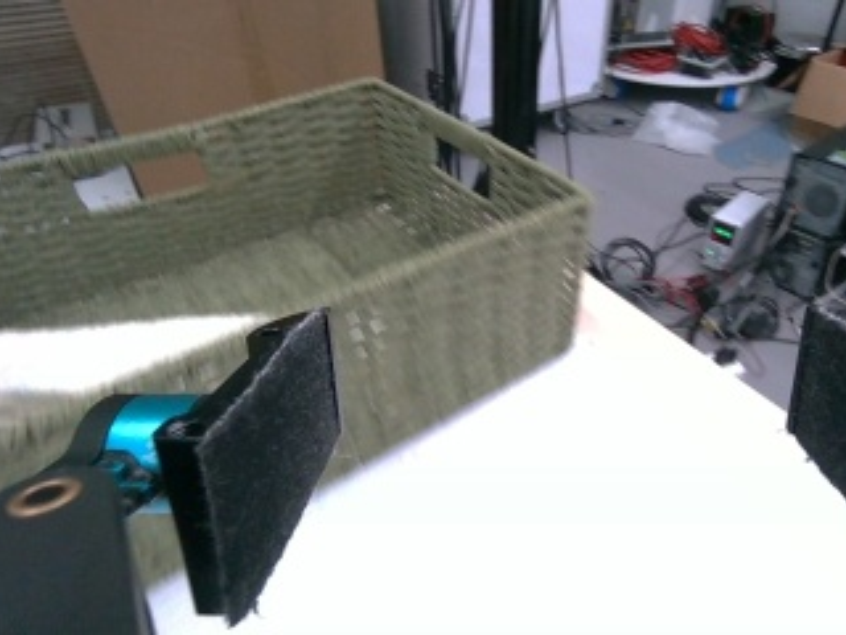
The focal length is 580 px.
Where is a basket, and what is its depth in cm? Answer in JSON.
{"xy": [329, 220], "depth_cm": 51.2}
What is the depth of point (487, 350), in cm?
33.5
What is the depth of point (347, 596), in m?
0.27
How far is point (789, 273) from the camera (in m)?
1.49
